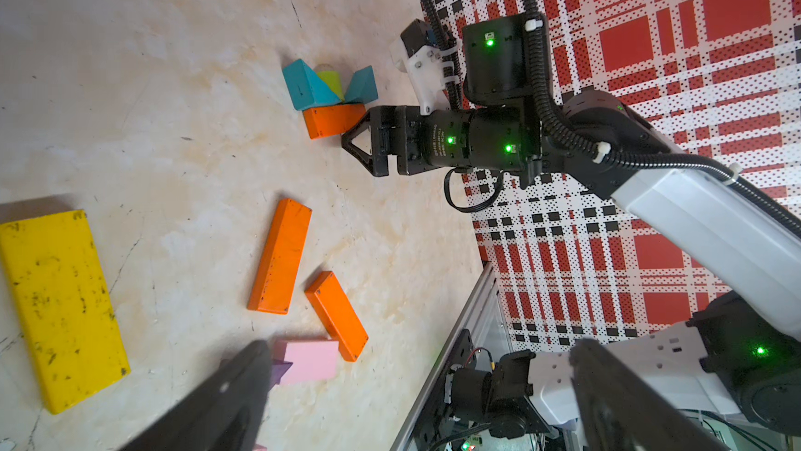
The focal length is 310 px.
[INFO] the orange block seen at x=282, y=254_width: 3.0 centimeters.
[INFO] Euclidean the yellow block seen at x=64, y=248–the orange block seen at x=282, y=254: 12.6 centimeters.
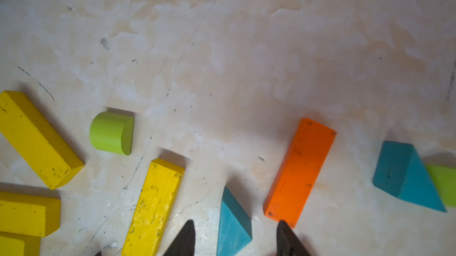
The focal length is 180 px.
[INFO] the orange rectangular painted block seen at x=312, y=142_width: 3.2 centimeters.
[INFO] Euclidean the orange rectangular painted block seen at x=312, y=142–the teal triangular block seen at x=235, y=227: 9.6 centimeters.
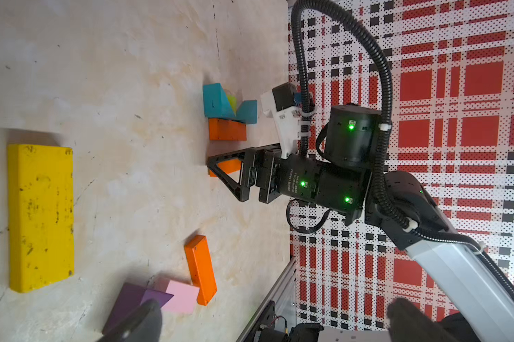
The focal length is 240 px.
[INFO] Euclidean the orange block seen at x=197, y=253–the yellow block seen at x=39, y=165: 18.6 centimeters.
